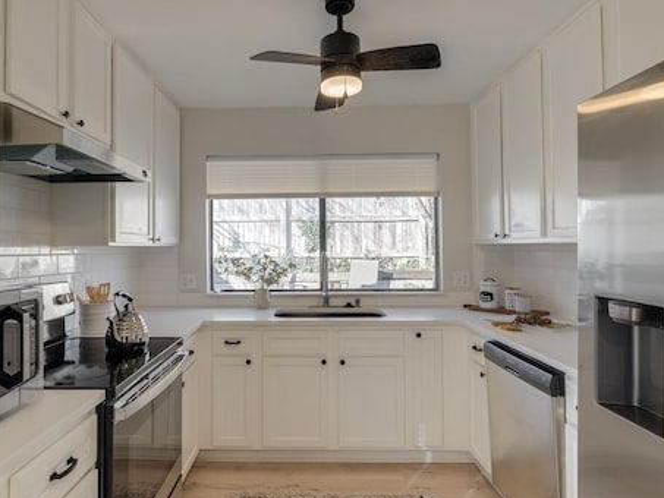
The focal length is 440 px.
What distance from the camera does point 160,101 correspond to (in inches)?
111

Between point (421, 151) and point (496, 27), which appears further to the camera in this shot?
point (421, 151)

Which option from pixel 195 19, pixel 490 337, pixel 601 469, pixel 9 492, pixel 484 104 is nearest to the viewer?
pixel 9 492

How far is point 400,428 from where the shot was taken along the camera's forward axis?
2827 millimetres

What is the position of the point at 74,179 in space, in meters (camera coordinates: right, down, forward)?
(-1.29, -0.35, 2.06)

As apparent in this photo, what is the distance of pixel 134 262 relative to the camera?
316cm

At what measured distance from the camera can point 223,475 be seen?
2662 millimetres

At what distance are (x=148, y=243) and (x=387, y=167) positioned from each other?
1.86 meters

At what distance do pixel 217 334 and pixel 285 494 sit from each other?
0.99m

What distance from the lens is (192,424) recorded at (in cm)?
260

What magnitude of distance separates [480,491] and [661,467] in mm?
1707

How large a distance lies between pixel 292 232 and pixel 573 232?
1.95 meters

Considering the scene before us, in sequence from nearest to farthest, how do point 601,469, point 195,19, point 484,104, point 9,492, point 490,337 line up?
point 9,492
point 601,469
point 195,19
point 490,337
point 484,104

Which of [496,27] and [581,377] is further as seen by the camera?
[496,27]

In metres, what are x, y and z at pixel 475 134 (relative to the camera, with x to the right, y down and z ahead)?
(1.05, -0.85, 3.33)

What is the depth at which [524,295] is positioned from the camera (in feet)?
10.1

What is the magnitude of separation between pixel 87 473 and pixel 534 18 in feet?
8.63

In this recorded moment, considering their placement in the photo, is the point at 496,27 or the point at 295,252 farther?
the point at 295,252

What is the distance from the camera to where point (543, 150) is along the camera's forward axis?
242cm

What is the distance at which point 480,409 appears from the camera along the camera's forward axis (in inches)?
106

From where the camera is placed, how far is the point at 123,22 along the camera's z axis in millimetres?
1989

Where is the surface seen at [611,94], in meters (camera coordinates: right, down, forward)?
(0.77, -0.43, 1.28)

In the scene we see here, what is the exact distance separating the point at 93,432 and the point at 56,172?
3.80 feet
